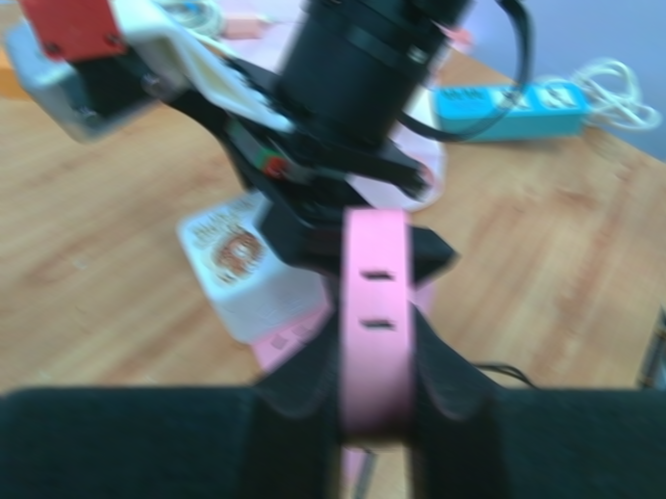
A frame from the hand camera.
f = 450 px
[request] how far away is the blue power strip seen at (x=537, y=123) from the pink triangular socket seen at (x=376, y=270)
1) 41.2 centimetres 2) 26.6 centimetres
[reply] 1) 41.2 centimetres
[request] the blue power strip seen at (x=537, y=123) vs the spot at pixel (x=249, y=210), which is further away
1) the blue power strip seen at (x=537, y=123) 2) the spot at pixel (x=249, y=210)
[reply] 1) the blue power strip seen at (x=537, y=123)
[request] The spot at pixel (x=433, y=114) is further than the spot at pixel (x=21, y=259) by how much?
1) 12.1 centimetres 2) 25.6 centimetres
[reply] 1) 12.1 centimetres
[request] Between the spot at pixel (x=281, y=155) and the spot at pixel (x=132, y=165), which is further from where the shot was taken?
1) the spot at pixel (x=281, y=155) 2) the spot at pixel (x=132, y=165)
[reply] 2) the spot at pixel (x=132, y=165)
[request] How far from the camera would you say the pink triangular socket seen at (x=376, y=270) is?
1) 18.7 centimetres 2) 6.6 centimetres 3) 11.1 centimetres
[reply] 3) 11.1 centimetres
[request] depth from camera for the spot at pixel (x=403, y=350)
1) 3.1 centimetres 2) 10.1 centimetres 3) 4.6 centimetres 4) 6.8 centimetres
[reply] 2) 10.1 centimetres
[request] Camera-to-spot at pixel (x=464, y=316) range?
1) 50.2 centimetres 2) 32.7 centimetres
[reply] 2) 32.7 centimetres
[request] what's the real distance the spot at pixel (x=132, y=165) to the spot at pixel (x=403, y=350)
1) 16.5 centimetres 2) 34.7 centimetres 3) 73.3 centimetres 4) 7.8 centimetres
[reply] 2) 34.7 centimetres
